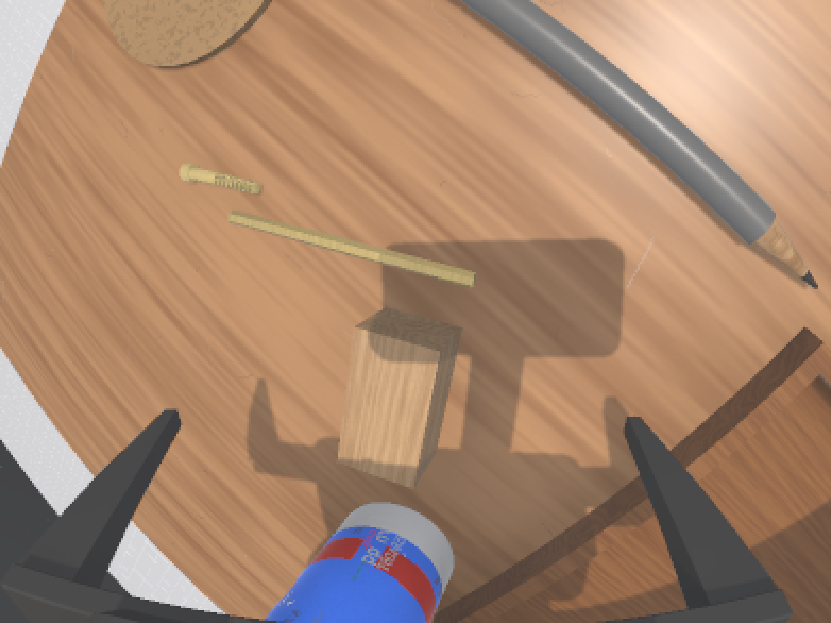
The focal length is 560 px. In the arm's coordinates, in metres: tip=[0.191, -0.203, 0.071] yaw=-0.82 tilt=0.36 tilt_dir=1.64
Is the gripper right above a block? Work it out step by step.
Block: pixel (396, 394)
Spot straight below the gripper: (423, 394)
Offset right in the image ≈ -0.008 m
Offset up in the image ≈ -0.001 m
Image right, in the arm's axes = (cos(yaw), sin(yaw)) = (cos(-0.82), sin(-0.82)) = (0.682, -0.731)
Image up, in the arm's axes = (-sin(yaw), cos(yaw)) = (0.731, 0.682)
Move = offset right × image right + offset up × image up = -0.008 × (0.682, -0.731) + (-0.001) × (0.731, 0.682) = (-0.006, 0.005) m
Goal = tip + move = (0.191, -0.203) + (-0.006, 0.005) = (0.185, -0.198) m
Distance to move = √((-0.006)² + 0.005²) = 0.008 m
Lined up (within 0.02 m)? 0.008 < 0.02, so yes
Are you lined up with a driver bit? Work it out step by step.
Driver bit: pixel (355, 249)
Spot straight below the gripper: (423, 394)
Offset right in the image ≈ -0.027 m
Offset up in the image ≈ 0.033 m
Image right, in the arm's axes = (cos(yaw), sin(yaw)) = (cos(-0.82), sin(-0.82)) = (0.682, -0.731)
Image up, in the arm's axes = (-sin(yaw), cos(yaw)) = (0.731, 0.682)
Move = offset right × image right + offset up × image up = -0.027 × (0.682, -0.731) + 0.033 × (0.731, 0.682) = (0.006, 0.042) m
Goal = tip + move = (0.191, -0.203) + (0.006, 0.042) = (0.197, -0.161) m
Distance to move = √(0.006² + 0.042²) = 0.042 m
Lined up (within 0.02 m)? 0.042 ≥ 0.02, so no
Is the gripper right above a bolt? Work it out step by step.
Bolt: pixel (217, 179)
Spot straight below the gripper: (423, 394)
Offset right in the image ≈ -0.076 m
Offset up in the image ≈ 0.055 m
Image right, in the arm's axes = (cos(yaw), sin(yaw)) = (cos(-0.82), sin(-0.82)) = (0.682, -0.731)
Image up, in the arm's axes = (-sin(yaw), cos(yaw)) = (0.731, 0.682)
Move = offset right × image right + offset up × image up = -0.076 × (0.682, -0.731) + 0.055 × (0.731, 0.682) = (-0.012, 0.093) m
Goal = tip + move = (0.191, -0.203) + (-0.012, 0.093) = (0.179, -0.110) m
Distance to move = √((-0.012)² + 0.093²) = 0.094 m
Lined up (within 0.02 m)? 0.094 ≥ 0.02, so no
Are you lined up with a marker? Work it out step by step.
Marker: pixel (619, 100)
Spot straight below the gripper: (423, 394)
Offset right in the image ≈ 0.046 m
Offset up in the image ≈ 0.074 m
Image right, in the arm's axes = (cos(yaw), sin(yaw)) = (cos(-0.82), sin(-0.82)) = (0.682, -0.731)
Image up, in the arm's axes = (-sin(yaw), cos(yaw)) = (0.731, 0.682)
Move = offset right × image right + offset up × image up = 0.046 × (0.682, -0.731) + 0.074 × (0.731, 0.682) = (0.085, 0.017) m
Goal = tip + move = (0.191, -0.203) + (0.085, 0.017) = (0.276, -0.186) m
Distance to move = √(0.085² + 0.017²) = 0.087 m
Lined up (within 0.02 m)? 0.087 ≥ 0.02, so no
